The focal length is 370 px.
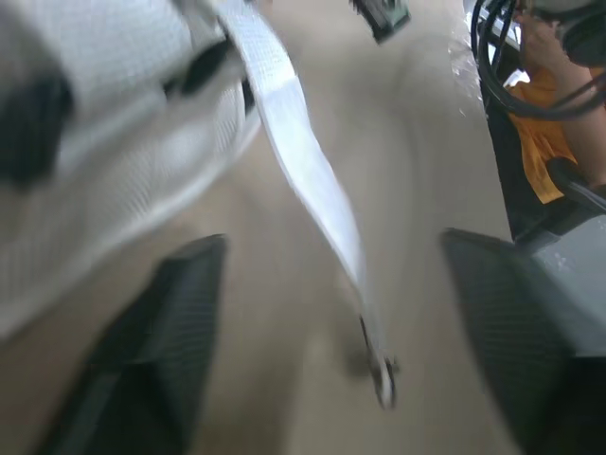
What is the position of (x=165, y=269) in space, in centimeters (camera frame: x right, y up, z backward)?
(-3.0, -0.9, -7.9)

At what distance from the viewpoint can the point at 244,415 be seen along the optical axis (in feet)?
0.30

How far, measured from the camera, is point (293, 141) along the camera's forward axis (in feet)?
0.30

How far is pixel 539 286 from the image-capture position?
2.68 inches

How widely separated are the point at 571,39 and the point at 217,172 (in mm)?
268

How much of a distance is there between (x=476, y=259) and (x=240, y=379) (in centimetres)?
6.5

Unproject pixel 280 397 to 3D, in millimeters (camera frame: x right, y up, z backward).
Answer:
(-6, -45, -98)

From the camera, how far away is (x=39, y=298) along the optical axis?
87mm

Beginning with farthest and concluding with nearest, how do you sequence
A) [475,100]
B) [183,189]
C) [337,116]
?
[475,100] > [337,116] > [183,189]

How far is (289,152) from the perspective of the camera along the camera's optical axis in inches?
3.47

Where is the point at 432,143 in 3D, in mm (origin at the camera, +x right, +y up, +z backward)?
(73, 48, -212)

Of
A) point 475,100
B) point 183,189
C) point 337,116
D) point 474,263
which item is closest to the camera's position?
point 474,263

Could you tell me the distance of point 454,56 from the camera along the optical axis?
0.31m

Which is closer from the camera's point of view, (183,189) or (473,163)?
(183,189)

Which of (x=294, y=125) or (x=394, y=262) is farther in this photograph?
(x=394, y=262)

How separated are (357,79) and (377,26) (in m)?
0.07

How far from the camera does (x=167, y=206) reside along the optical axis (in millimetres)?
116

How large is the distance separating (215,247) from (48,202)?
3.9 centimetres

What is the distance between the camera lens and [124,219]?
0.319 feet

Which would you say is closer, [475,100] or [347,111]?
[347,111]

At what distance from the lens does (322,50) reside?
0.716 ft

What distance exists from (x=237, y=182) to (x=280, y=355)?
6.5 centimetres

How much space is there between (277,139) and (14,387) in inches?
3.07
